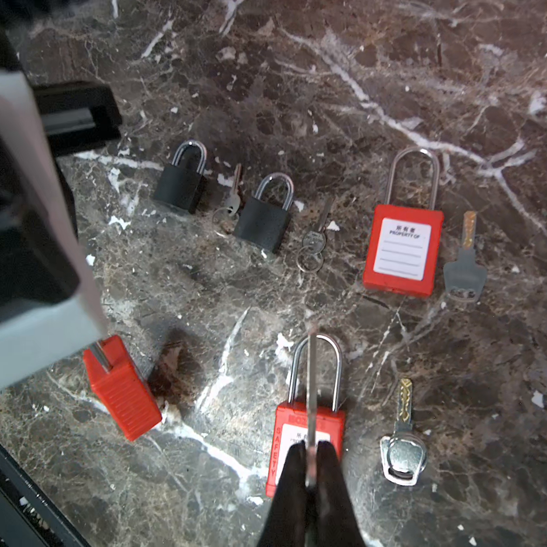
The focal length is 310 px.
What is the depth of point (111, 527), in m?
0.205
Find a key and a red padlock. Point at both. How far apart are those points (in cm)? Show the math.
Key: at (404, 449), depth ≈ 17.7 cm
Red padlock: at (407, 229), depth ≈ 17.7 cm
Difference in the image plane ≈ 11.8 cm
Depth difference = 17.7 - 17.7 = 0.0 cm
Straight-line distance = √(difference in the image plane² + depth difference²) = √(11.8² + 0.0²) = 11.8 cm
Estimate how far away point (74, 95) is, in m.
0.113
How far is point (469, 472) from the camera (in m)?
0.170
